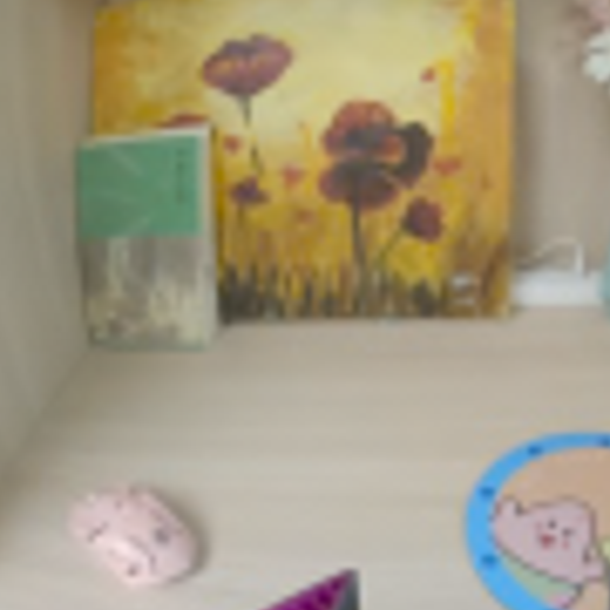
Question: Is it the pale wooden desk near column 362, row 477 or the point at column 545, row 77 that's closer to the camera?
Answer: The pale wooden desk near column 362, row 477

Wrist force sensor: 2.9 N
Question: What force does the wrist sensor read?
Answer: 2.9 N

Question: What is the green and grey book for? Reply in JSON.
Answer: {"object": "book", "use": "reading"}

Question: what is distance of the point at column 579, row 403 to the camera
Answer: 50.5 centimeters

Question: From where this photo was taken, how far away is the yellow flower painting near column 308, row 152?
Answer: 63.7 centimeters

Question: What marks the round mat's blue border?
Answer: Small dark spots are spaced along the blue border.

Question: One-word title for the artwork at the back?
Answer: Poppies

